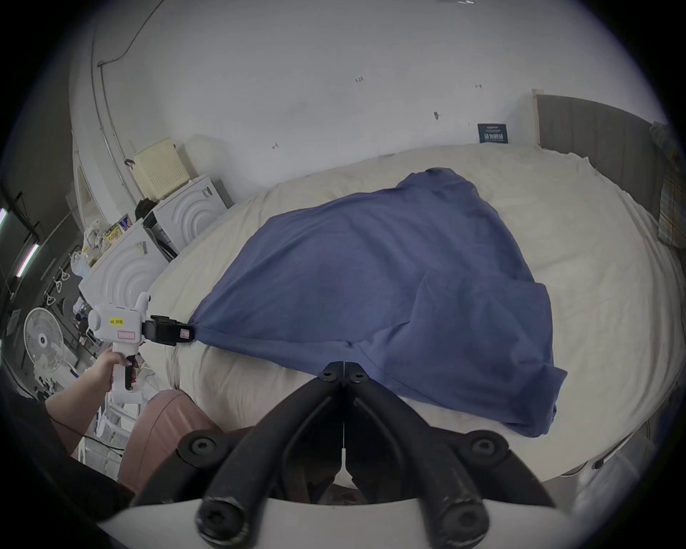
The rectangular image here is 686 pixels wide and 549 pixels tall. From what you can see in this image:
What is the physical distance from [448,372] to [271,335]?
0.780 ft

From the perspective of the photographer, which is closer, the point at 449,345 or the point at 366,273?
the point at 449,345

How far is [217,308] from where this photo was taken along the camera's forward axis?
0.368 metres

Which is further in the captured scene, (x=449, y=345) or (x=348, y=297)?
(x=348, y=297)

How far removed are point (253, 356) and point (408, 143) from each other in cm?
115.7

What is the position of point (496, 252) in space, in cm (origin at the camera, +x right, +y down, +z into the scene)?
(21.9, -3.1, 23.4)

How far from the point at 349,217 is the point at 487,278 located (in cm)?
31.0

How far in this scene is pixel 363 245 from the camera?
0.355m

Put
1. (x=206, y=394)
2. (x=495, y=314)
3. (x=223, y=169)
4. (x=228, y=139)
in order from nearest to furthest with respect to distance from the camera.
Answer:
(x=495, y=314), (x=206, y=394), (x=228, y=139), (x=223, y=169)

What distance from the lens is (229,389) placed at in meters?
0.235

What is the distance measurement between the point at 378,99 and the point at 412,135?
260 mm

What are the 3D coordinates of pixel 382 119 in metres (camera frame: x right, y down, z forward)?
(0.212, -0.819, 0.858)

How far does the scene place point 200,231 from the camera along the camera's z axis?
117.7 cm

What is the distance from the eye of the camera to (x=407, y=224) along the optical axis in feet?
1.157

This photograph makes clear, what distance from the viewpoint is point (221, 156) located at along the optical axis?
47.57 inches

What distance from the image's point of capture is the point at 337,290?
30.2cm

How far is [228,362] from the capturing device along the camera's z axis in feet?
0.882

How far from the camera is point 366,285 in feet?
0.955

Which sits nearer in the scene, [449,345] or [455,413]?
[455,413]

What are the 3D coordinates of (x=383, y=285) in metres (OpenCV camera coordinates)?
(0.057, 0.015, 0.281)

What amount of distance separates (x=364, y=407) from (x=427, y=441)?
0.102 ft

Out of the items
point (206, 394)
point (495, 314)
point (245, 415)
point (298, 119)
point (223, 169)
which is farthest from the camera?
point (223, 169)

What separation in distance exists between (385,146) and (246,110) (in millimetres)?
931
